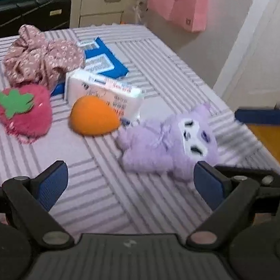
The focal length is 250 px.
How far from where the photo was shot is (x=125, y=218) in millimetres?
219

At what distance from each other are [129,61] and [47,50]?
0.460 feet

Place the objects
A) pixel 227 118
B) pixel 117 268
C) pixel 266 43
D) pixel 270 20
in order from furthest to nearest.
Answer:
pixel 266 43 > pixel 270 20 > pixel 227 118 > pixel 117 268

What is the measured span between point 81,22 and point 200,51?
611 mm

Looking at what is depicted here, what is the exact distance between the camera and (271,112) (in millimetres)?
221

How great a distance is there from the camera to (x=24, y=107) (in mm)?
221

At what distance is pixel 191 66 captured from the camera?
1.066m

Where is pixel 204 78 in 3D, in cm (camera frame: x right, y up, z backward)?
(27.6, 25.8, -103.2)

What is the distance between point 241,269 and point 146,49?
402 mm

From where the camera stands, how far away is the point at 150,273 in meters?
0.050

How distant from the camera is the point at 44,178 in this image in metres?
0.115

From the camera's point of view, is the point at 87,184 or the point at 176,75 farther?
the point at 176,75

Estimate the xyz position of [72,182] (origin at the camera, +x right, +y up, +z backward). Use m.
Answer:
(-0.063, -0.040, -0.228)

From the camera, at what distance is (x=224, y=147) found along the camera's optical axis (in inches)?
11.99

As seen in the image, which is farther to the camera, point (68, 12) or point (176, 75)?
point (68, 12)

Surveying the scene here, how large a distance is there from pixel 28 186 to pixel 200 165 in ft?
0.303

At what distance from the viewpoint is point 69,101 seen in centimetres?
28.2
